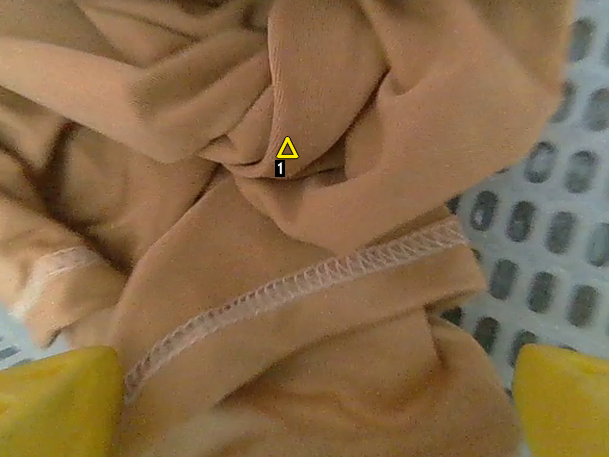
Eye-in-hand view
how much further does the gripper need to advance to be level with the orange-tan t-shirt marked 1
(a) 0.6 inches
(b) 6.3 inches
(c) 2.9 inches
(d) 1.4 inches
a
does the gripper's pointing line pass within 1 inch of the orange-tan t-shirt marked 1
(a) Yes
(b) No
b
